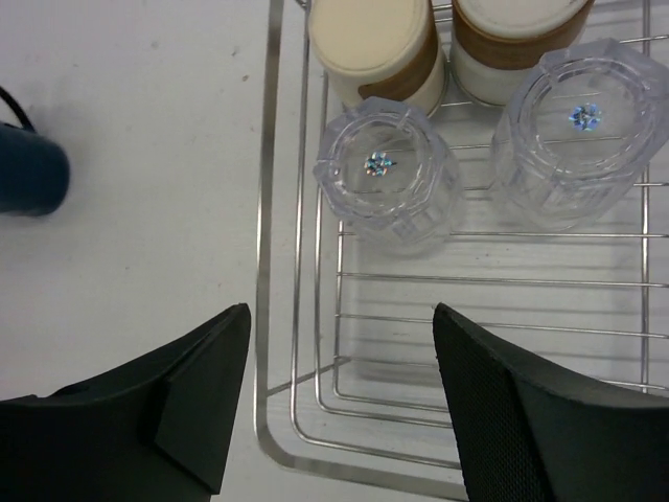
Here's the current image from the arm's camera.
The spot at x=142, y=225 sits 37.9 cm from the camera.
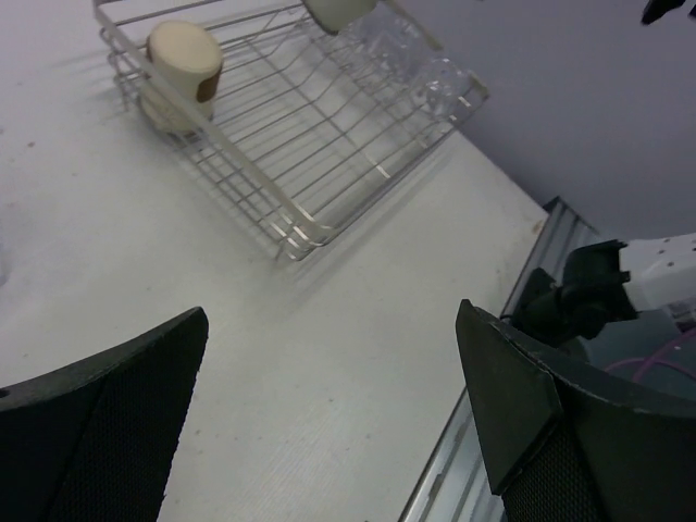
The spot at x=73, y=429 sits 7.9 cm from the camera.
